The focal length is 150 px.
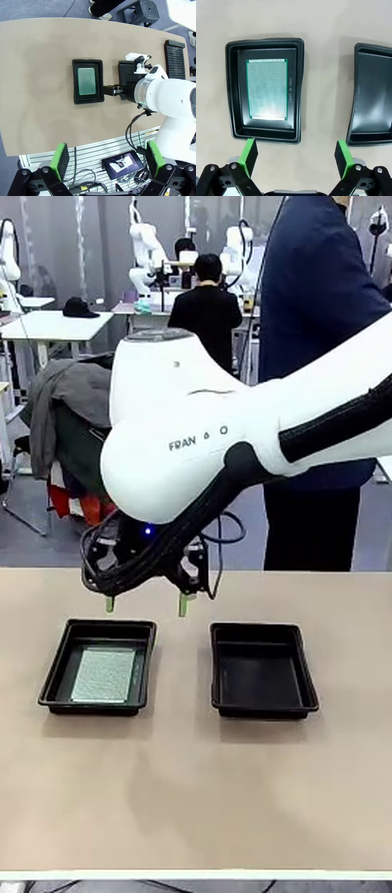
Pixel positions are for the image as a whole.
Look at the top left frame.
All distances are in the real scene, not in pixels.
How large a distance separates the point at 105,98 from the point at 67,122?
21.2 cm

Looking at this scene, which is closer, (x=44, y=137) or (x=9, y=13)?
(x=44, y=137)

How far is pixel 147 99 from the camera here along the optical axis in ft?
1.14

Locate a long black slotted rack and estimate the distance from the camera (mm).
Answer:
[175,55], 835 mm

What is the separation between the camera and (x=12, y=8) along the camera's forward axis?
1.18 metres

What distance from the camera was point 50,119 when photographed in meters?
0.61

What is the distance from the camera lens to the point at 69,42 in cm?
61.6

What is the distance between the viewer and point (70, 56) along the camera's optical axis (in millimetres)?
622

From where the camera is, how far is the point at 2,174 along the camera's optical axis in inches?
48.34

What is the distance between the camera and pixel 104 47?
679 mm

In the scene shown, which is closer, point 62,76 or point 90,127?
point 62,76

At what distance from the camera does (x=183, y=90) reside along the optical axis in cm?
27.0

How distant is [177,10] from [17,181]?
1296 mm

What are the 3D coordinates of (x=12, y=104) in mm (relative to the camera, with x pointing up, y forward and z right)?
(-27, 542, -360)

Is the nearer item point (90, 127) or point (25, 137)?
point (25, 137)

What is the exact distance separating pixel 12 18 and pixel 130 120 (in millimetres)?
1498

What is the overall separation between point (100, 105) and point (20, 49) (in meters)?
0.44

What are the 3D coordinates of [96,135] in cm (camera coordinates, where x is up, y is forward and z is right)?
(-17.9, 68.9, -1.0)
